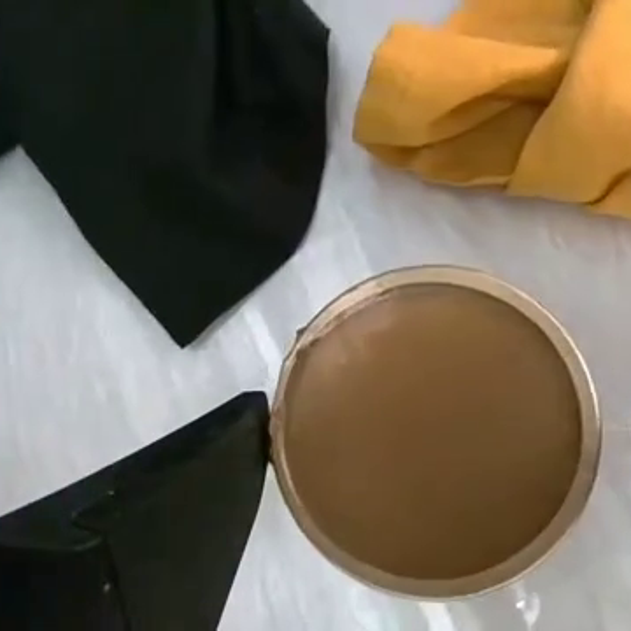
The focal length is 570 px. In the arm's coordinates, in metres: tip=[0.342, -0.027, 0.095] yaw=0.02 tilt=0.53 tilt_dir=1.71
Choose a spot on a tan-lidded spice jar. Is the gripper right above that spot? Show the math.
Tan-lidded spice jar: at (435, 430)
Spot straight below the gripper: (458, 414)
Offset right in the picture ≈ -0.004 m
Offset up in the picture ≈ -0.003 m
Picture right, in the arm's axes = (cos(yaw), sin(yaw)) = (cos(0.02), sin(0.02)) = (1.000, 0.020)
Picture up, in the arm's axes = (-sin(yaw), cos(yaw)) = (-0.020, 1.000)
Move = offset right × picture right + offset up × picture up = -0.004 × (1.000, 0.020) + (-0.003) × (-0.020, 1.000) = (-0.004, -0.003) m
Goal = tip + move = (0.342, -0.027) + (-0.004, -0.003) = (0.338, -0.030) m
Length of the move = √((-0.004)² + (-0.003)²) = 0.005 m
Lined up (within 0.02 m)? 0.005 < 0.02, so yes
